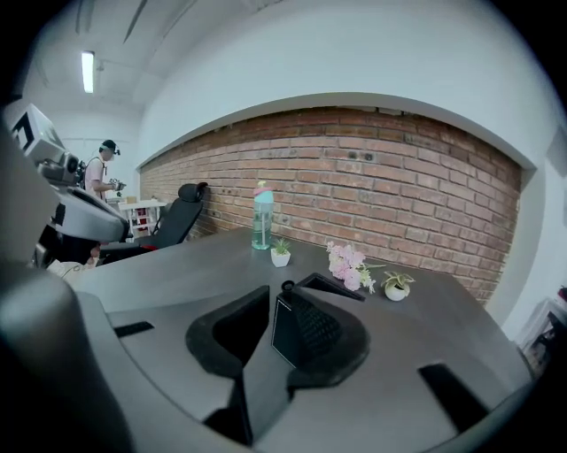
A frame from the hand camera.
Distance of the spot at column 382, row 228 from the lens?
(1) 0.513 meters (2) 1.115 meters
1
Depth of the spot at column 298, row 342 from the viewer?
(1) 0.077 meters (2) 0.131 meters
2
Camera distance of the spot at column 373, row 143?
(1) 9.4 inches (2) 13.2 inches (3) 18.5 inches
3
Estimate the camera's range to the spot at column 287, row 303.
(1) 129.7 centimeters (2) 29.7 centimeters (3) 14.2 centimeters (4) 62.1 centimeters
3
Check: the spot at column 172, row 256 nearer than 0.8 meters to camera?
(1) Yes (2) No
1
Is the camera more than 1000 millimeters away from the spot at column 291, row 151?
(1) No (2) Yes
1
